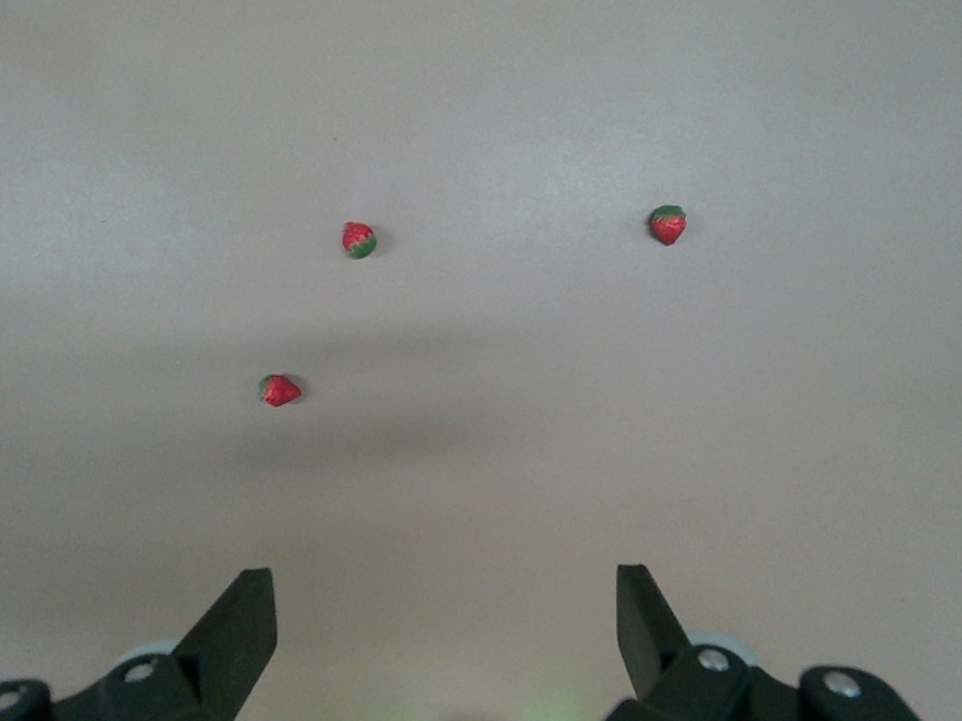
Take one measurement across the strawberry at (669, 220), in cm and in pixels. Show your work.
Physical size ≈ 3.4 cm
Edge pixels: (655, 235), (681, 209)
Apparent size = √((681 − 655)² + (235 − 209)²) = 37 px
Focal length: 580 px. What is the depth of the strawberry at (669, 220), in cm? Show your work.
Depth = focal length × physical size / apparent size = 580 × 3.4 / 37 = 53.3 cm
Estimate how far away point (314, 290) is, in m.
0.585
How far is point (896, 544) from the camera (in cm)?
62.4
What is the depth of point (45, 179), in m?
0.568
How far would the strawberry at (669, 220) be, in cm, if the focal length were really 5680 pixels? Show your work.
Depth = focal length × physical size / apparent size = 5680 × 3.4 / 37 = 521.9 cm
